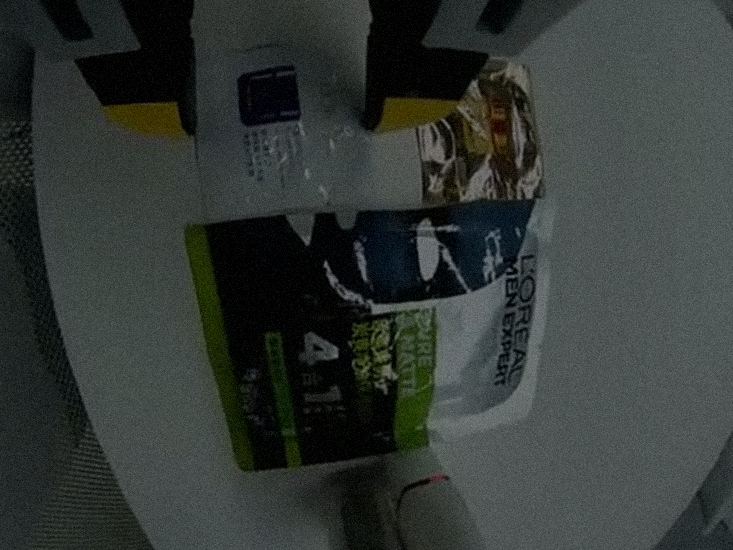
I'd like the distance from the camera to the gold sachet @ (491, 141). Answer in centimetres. approx. 13.9cm
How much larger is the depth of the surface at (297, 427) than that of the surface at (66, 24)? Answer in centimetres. approx. 11.4cm
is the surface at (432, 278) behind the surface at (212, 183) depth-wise yes
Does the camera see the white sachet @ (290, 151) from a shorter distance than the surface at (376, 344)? yes
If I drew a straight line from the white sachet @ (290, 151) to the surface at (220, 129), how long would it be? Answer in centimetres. approx. 2.7cm
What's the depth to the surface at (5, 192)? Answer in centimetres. approx. 9.4cm
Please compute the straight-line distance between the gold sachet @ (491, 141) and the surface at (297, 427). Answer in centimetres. approx. 15.1cm
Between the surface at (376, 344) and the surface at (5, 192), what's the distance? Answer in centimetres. approx. 18.1cm
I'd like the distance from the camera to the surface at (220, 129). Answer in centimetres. approx. 11.6cm
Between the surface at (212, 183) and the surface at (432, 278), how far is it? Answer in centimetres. approx. 9.3cm
